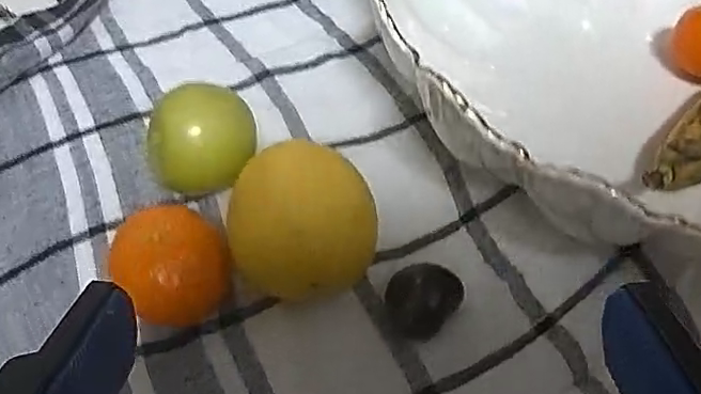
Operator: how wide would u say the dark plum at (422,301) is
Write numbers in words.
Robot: three centimetres
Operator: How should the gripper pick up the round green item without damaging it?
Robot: Close the jaws gently around its sides so it isn't bruised or sent rolling.
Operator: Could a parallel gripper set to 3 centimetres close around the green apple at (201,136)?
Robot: no
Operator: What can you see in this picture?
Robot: Round fruits, a small dark object, a white dish, a striped cloth and gripper fingers.
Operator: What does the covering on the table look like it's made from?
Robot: Woven fabric
